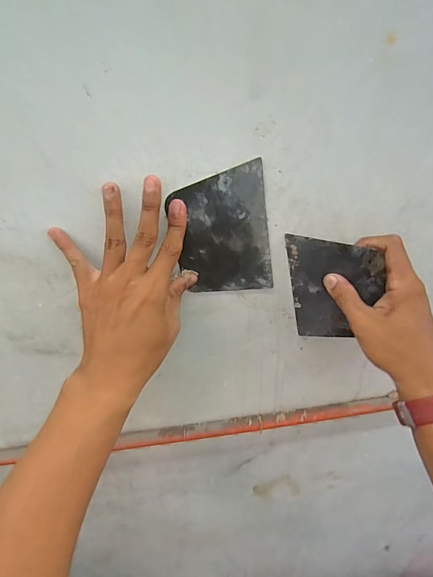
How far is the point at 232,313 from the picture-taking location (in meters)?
0.41

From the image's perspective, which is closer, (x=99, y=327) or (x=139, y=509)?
(x=99, y=327)

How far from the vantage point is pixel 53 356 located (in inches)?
15.92

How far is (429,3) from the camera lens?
0.882 feet

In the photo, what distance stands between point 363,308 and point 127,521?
2.007 ft

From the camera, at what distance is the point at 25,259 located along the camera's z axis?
0.34 meters

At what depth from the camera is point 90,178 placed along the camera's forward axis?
0.997 feet

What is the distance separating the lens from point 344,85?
288 mm

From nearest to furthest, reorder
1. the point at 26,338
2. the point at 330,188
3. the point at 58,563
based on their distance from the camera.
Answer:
the point at 58,563 < the point at 330,188 < the point at 26,338

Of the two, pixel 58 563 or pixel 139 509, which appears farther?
pixel 139 509

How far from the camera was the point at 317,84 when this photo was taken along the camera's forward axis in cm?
28.4

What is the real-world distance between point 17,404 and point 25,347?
0.342 feet

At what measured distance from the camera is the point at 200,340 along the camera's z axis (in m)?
0.42

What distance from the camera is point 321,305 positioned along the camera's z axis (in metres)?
0.39

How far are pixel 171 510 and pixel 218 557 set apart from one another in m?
0.29

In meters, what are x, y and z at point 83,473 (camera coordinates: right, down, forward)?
(-0.108, 0.151, 0.275)

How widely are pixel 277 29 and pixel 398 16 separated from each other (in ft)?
0.33

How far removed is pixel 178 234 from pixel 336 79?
0.622ft

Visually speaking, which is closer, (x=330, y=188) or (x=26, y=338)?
(x=330, y=188)

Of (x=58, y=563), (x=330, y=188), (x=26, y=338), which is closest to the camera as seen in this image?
(x=58, y=563)

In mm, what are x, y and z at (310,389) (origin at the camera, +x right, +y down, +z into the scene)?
(140, 151, 504)

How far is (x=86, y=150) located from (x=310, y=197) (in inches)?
8.46

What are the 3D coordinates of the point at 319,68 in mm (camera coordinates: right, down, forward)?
(85, -181, 277)
